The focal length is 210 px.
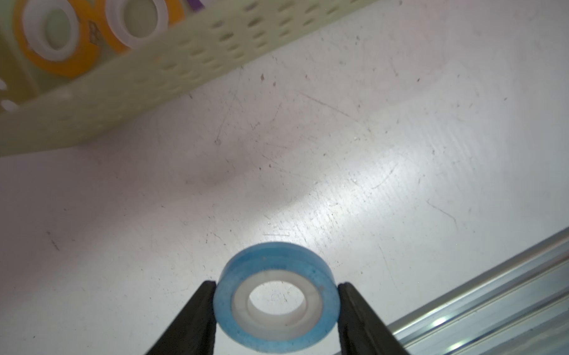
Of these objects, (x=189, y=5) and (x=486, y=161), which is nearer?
(x=189, y=5)

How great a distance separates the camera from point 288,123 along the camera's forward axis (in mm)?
156

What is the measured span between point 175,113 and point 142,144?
36 millimetres

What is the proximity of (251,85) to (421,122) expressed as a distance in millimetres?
127

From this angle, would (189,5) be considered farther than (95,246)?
No

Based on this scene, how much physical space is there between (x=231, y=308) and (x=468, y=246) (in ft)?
0.63

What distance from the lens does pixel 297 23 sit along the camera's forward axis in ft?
0.38

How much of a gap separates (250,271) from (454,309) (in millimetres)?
201

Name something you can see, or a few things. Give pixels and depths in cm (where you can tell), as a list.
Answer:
- pale yellow-green storage box (172, 64): 9.3 cm
- blue-tinted transparent tape (271, 256)

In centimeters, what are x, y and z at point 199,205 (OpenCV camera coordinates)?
(-6.8, 2.1, 16.7)

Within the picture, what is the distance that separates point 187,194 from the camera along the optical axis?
16.5 cm

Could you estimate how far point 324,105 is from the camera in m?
0.15

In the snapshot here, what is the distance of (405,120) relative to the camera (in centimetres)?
15.6

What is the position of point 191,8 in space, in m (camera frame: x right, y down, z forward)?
(-0.063, -0.106, 0.138)

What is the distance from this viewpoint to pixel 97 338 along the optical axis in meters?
0.19

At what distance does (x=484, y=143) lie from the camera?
159 millimetres

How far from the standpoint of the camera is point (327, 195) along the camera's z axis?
0.544ft
